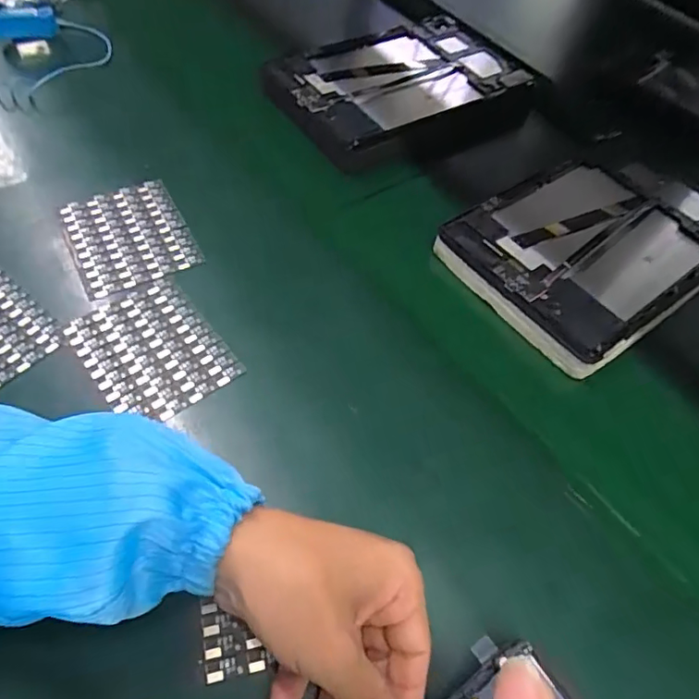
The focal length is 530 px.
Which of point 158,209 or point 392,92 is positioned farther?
point 392,92

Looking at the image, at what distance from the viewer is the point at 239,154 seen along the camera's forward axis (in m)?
0.484

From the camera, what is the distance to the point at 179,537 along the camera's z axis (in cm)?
20.0

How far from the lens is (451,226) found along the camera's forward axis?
405mm

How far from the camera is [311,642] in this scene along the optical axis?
0.659 feet

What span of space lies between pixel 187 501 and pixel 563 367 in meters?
0.271

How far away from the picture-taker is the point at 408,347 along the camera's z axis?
0.407 metres

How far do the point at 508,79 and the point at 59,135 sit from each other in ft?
1.421

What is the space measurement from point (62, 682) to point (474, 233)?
0.371 meters

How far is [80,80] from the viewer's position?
48.3 centimetres

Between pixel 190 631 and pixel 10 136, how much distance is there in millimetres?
444

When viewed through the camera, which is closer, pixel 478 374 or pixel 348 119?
pixel 478 374

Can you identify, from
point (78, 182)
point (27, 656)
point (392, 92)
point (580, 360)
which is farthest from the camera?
point (392, 92)

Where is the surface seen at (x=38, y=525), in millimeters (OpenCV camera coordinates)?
(-118, 67, 198)

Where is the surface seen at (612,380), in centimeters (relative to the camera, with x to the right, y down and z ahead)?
(18.9, 2.2, 37.9)

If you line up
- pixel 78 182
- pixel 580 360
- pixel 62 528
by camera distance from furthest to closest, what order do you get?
1. pixel 78 182
2. pixel 580 360
3. pixel 62 528

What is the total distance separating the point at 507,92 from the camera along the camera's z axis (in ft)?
1.725

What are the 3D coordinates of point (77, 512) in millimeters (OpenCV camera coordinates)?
(-102, 61, 197)

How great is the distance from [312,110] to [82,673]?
43.9 cm

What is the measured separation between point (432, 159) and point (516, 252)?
0.143m

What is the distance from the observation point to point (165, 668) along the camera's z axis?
0.818ft

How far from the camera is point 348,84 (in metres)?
0.506

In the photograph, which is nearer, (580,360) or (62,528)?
(62,528)
